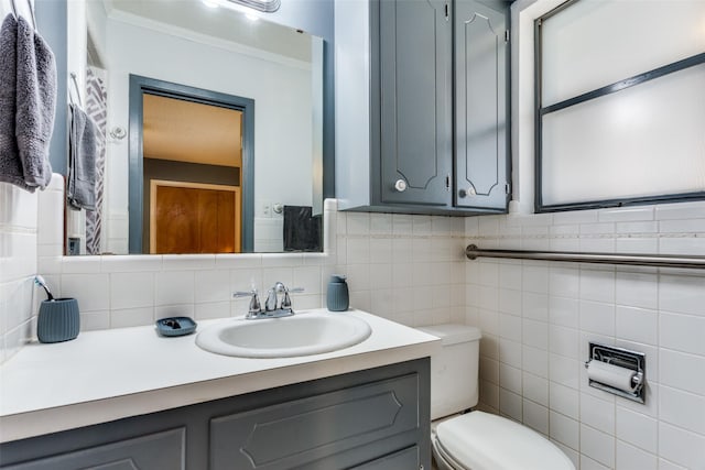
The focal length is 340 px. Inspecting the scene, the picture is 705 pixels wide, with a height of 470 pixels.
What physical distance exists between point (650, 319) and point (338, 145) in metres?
1.26

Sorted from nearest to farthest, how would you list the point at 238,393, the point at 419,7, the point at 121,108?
the point at 238,393 → the point at 121,108 → the point at 419,7

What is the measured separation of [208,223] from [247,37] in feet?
2.41

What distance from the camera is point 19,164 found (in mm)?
693

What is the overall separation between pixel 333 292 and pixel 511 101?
1193 millimetres

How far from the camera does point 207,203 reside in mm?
1198

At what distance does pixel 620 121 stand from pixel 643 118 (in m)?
0.08

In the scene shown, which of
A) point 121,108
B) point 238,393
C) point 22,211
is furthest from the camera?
point 121,108

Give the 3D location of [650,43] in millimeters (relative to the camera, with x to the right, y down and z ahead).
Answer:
(1073, -690, 1220)

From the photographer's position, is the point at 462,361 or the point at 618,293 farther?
the point at 462,361

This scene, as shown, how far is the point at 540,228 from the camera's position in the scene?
56.8 inches

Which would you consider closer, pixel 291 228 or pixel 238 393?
pixel 238 393

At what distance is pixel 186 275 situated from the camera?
115cm

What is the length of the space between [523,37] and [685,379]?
148cm

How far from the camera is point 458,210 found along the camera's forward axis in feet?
4.70

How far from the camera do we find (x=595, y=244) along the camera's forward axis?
125cm

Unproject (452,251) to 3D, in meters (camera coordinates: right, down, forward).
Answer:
(0.52, 0.09, 1.76)

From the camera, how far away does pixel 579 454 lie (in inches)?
50.4

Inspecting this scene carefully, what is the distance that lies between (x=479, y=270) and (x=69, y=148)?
1.72 metres

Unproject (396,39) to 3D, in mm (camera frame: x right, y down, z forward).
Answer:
(161, -726, 1254)

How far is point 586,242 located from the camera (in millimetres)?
1277

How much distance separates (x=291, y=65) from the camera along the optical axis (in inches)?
54.4

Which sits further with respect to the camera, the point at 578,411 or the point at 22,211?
the point at 578,411
